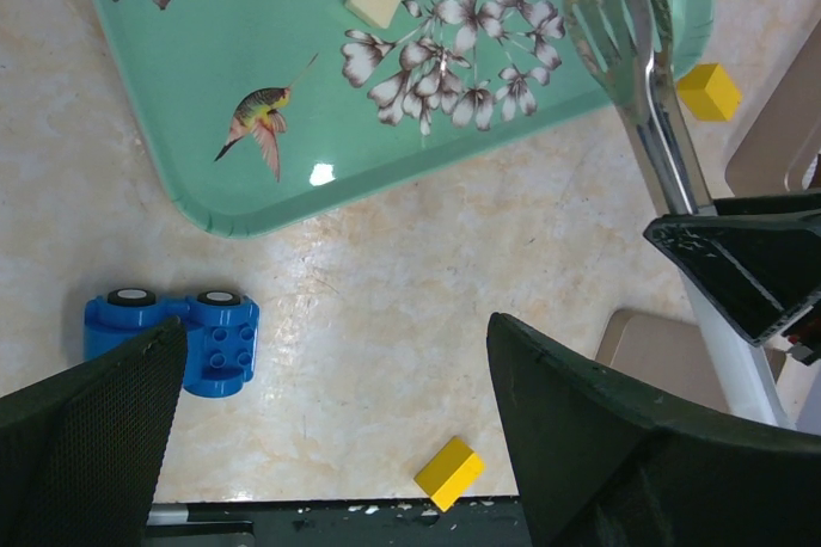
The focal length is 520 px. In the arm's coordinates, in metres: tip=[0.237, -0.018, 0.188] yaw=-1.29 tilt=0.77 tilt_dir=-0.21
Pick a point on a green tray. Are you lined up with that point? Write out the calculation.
Green tray: pixel (218, 36)
Spot straight below the gripper: (212, 237)
Error right in the image ≈ 0.006 m
Error up in the image ≈ 0.111 m
Image right, in the arm's axes = (cos(yaw), sin(yaw)) = (cos(-1.29), sin(-1.29)) = (0.277, -0.961)
Image up, in the arm's axes = (-sin(yaw), cos(yaw)) = (0.961, 0.277)
Move = error right × image right + error up × image up = 0.006 × (0.277, -0.961) + 0.111 × (0.961, 0.277) = (0.108, 0.025) m
Goal = tip + move = (0.237, -0.018) + (0.108, 0.025) = (0.345, 0.007) m
Length of the move = √(0.108² + 0.025²) = 0.111 m
Lined up (within 0.02 m)? 0.111 ≥ 0.02, so no
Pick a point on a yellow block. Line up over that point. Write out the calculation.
Yellow block: pixel (453, 469)
Spot straight below the gripper: (212, 237)
Error right in the image ≈ 0.177 m
Error up in the image ≈ -0.197 m
Image right, in the arm's axes = (cos(yaw), sin(yaw)) = (cos(-1.29), sin(-1.29)) = (0.277, -0.961)
Image up, in the arm's axes = (-sin(yaw), cos(yaw)) = (0.961, 0.277)
Move = error right × image right + error up × image up = 0.177 × (0.277, -0.961) + (-0.197) × (0.961, 0.277) = (-0.140, -0.225) m
Goal = tip + move = (0.237, -0.018) + (-0.140, -0.225) = (0.097, -0.243) m
Length of the move = √((-0.140)² + (-0.225)²) = 0.265 m
Lined up to begin with (within 0.02 m)? 0.265 ≥ 0.02, so no
